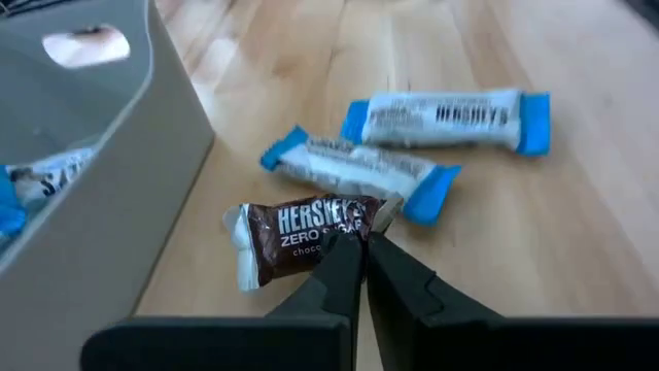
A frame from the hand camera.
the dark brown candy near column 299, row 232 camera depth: 11.4 cm
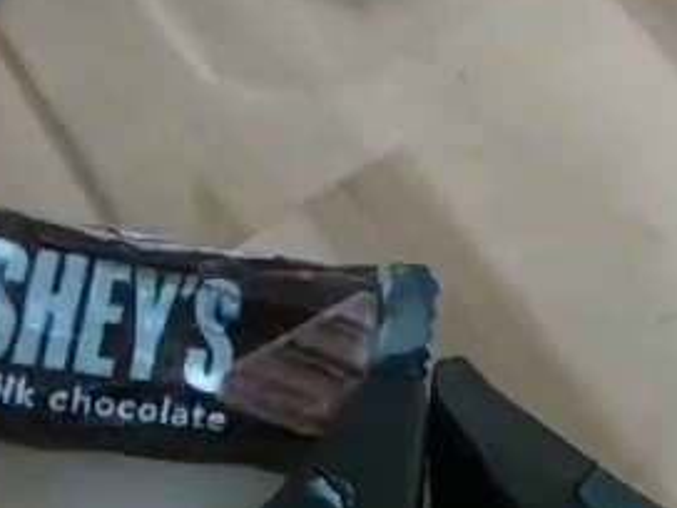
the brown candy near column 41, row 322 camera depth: 10.1 cm
